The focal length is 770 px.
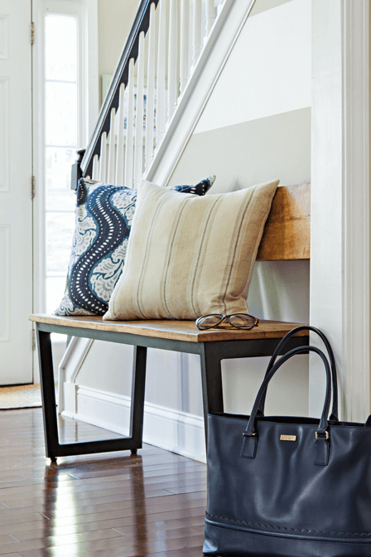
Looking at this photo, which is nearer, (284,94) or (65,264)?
(284,94)

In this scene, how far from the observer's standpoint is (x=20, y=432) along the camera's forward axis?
3.10 m

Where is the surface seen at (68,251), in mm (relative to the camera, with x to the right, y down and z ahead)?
(-710, -163, 4641)

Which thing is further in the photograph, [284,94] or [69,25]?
[69,25]

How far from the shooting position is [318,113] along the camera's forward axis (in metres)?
1.79

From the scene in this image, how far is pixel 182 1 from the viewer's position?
9.53 ft

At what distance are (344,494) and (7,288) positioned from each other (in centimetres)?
332

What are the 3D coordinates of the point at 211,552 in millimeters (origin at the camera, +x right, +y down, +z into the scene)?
(55, 573, 1605)

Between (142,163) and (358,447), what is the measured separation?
186 cm

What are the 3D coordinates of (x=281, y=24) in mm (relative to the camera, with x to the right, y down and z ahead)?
(287, -754, 2270)

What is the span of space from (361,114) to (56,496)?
4.23ft

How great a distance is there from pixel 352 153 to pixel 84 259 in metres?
1.19

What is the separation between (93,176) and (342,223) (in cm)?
199

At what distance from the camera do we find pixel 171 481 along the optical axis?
7.46ft

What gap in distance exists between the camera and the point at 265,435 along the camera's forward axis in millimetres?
1533

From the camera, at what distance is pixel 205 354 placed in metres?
1.68

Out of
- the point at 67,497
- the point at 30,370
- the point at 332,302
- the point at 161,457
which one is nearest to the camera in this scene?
the point at 332,302

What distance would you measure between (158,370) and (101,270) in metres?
0.50

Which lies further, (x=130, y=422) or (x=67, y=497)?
(x=130, y=422)

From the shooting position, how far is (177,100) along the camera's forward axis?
289 centimetres

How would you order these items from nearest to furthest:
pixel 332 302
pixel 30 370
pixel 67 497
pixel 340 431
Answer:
1. pixel 340 431
2. pixel 332 302
3. pixel 67 497
4. pixel 30 370

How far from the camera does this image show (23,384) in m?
4.48

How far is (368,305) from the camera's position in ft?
5.65
